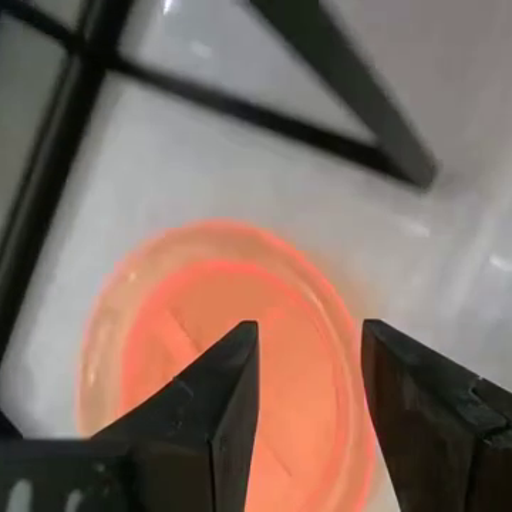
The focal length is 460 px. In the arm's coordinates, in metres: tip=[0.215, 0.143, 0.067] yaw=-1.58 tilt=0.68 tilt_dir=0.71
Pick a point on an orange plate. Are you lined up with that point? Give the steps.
Orange plate: pixel (295, 367)
Spot straight below the gripper: (402, 334)
Error right in the picture ≈ -0.048 m
Error up in the picture ≈ -0.014 m
Picture right, in the arm's axes = (cos(yaw), sin(yaw)) = (cos(-1.58), sin(-1.58)) = (-0.009, -1.000)
Picture up, in the arm's axes = (-sin(yaw), cos(yaw)) = (1.000, -0.009)
Move = error right × picture right + error up × picture up = -0.048 × (-0.009, -1.000) + (-0.014) × (1.000, -0.009) = (-0.014, 0.048) m
Goal = tip + move = (0.215, 0.143) + (-0.014, 0.048) = (0.201, 0.191) m
Length of the move = √((-0.014)² + 0.048²) = 0.050 m
Lined up (within 0.02 m)? 0.050 ≥ 0.02, so no
